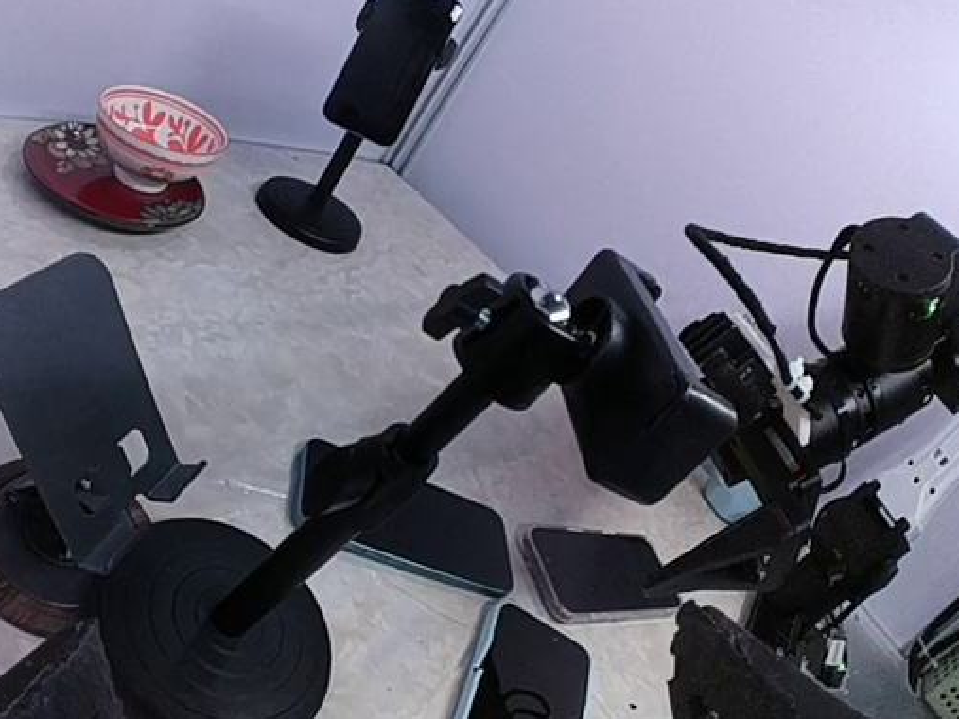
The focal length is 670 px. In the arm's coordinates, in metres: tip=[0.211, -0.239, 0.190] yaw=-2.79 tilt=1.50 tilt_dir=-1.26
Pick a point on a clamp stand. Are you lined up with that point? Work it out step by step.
Clamp stand: pixel (233, 621)
Going straight down, the gripper lands: below the image
Error right in the image ~ 0.012 m
Error up in the image ~ 0.096 m
Image right, in the arm's axes = (cos(yaw), sin(yaw)) = (cos(-2.79), sin(-2.79)) = (-0.939, -0.344)
Image up, in the arm's axes = (-sin(yaw), cos(yaw)) = (0.344, -0.939)
Move = error right * image right + error up * image up = 0.012 * (-0.939, -0.344) + 0.096 * (0.344, -0.939) = (0.022, -0.094) m
Target = tip + move = (0.211, -0.239) + (0.022, -0.094) = (0.233, -0.333) m
Distance to move = sqrt(0.022**2 + (-0.094)**2) = 0.097 m
Lined up (within 0.02 m)? 0.097 >= 0.02, so no
